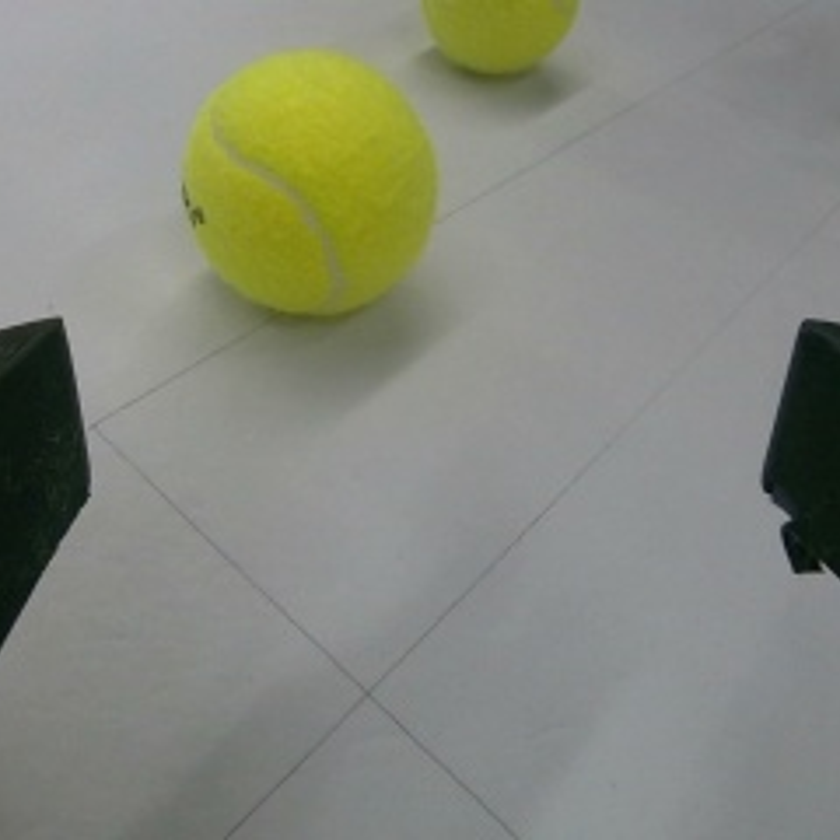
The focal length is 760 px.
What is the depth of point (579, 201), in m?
0.264
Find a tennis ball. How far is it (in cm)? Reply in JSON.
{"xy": [309, 166], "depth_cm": 16.8}
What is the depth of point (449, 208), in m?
0.252
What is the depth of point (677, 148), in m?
0.299
